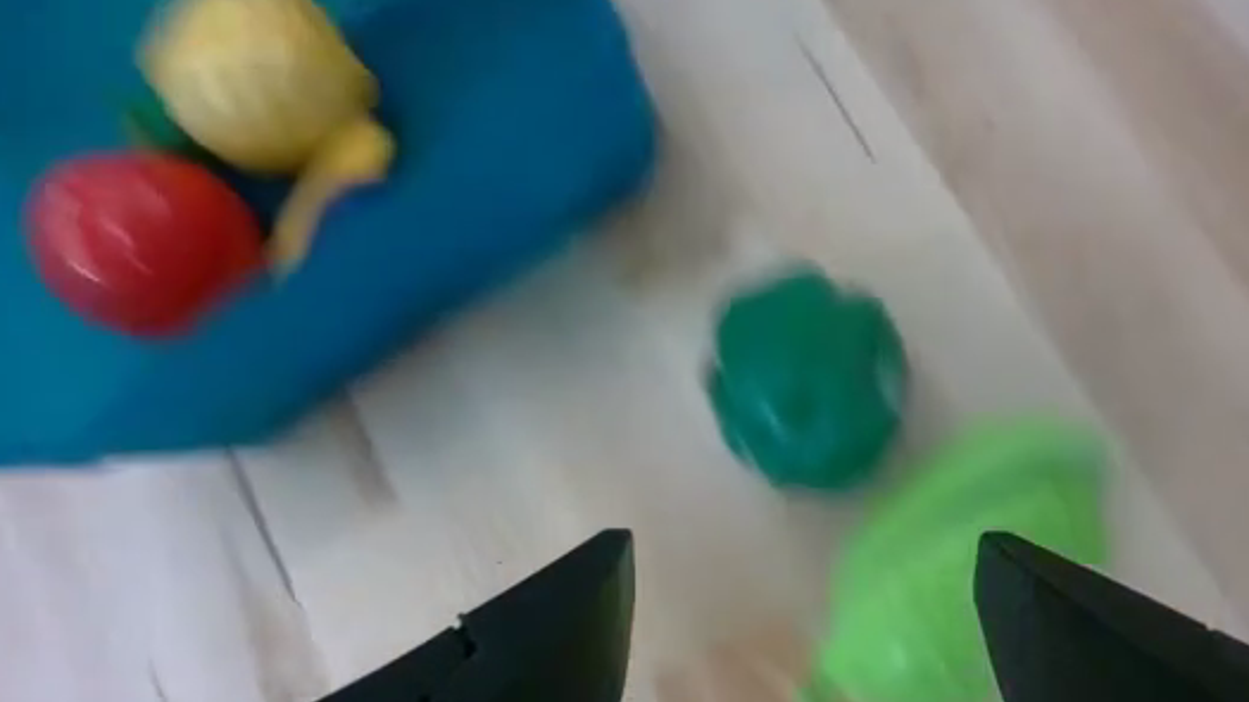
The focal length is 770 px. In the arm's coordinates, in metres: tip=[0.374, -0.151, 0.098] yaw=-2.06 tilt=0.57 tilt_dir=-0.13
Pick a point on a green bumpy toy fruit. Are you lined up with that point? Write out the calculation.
Green bumpy toy fruit: pixel (807, 374)
Where the gripper would land: (849, 567)
Gap right in the image: about -0.008 m
Gap up in the image: about 0.043 m
Image right, in the arm's axes = (cos(yaw), sin(yaw)) = (cos(-2.06), sin(-2.06)) = (-0.470, -0.883)
Image up, in the arm's axes = (-sin(yaw), cos(yaw)) = (0.883, -0.470)
Move = gap right * image right + gap up * image up = -0.008 * (-0.470, -0.883) + 0.043 * (0.883, -0.470) = (0.042, -0.013) m
New position = tip + move = (0.374, -0.151) + (0.042, -0.013) = (0.416, -0.164) m
Length of the move = sqrt(0.042^2 + (-0.013)^2) = 0.044 m
Lined up (within 0.02 m)? 0.044 >= 0.02, so no
